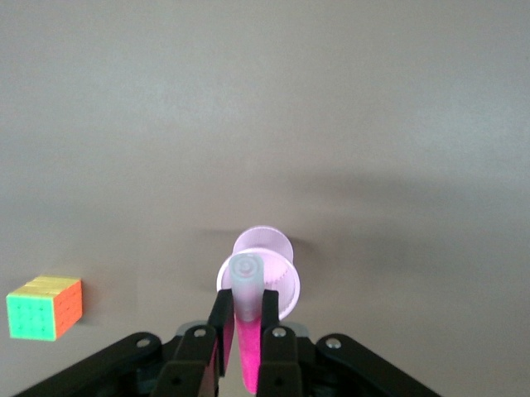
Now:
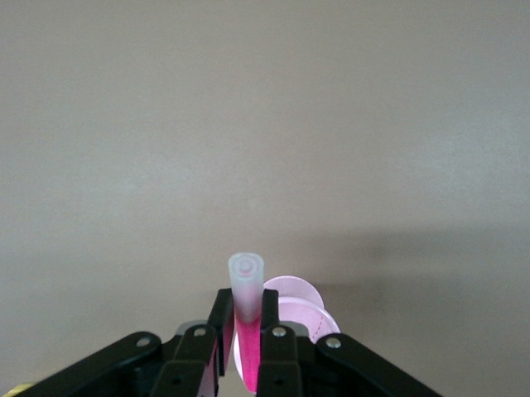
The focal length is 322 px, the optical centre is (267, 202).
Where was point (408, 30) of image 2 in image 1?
[420, 25]
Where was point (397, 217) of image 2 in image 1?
[368, 194]
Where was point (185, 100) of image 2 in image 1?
[202, 57]
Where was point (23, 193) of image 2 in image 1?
[46, 119]
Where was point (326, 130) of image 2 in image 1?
[325, 108]
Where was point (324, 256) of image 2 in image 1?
[301, 216]
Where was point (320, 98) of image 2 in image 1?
[326, 78]
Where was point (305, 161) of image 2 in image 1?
[301, 134]
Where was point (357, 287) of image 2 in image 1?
[323, 245]
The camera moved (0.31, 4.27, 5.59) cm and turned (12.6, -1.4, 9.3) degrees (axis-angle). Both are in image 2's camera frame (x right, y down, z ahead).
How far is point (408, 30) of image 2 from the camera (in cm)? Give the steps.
Match in image 1: (420, 25)
Lens distortion: small
Corrected for the turn = (420, 25) rotated by (-12.6, 1.4, -9.3) degrees = (392, 87)
Shift in y = 87 - 30 = 57 px
Pixels from centre = 87 - 202 = -115 px
Depth = (focal length · move down - pixels from centre · move ahead) / shift = (322 · 4.27 - (-115) · 5.59) / 57 = (1374.94 - (-642.85)) / 57 = 2017.79 / 57 = 35.4 cm
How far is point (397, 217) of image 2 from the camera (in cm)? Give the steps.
Match in image 1: (368, 194)
Lens distortion: small
Corrected for the turn = (368, 194) rotated by (-12.6, 1.4, -9.3) degrees = (381, 248)
Shift in y = 248 - 217 = 31 px
Pixels from centre = 248 - 202 = 46 px
Depth = (focal length · move down - pixels from centre · move ahead) / shift = (322 · 4.27 - 46 · 5.59) / 31 = (1374.94 - 257.14) / 31 = 1117.8 / 31 = 36.1 cm
